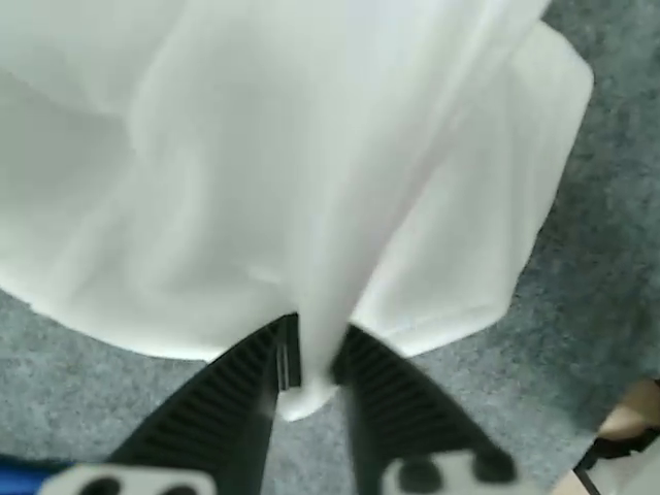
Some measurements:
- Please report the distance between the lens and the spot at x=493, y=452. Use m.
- Estimated at 0.087 m.
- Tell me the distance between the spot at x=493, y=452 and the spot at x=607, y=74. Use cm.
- The distance is about 10.9 cm.
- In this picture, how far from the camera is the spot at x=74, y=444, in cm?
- It's 17.2 cm away.
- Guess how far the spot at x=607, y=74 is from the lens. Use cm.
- Somewhere near 13.2 cm.
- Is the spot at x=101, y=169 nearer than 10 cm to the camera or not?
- no
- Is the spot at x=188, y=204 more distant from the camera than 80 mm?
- yes
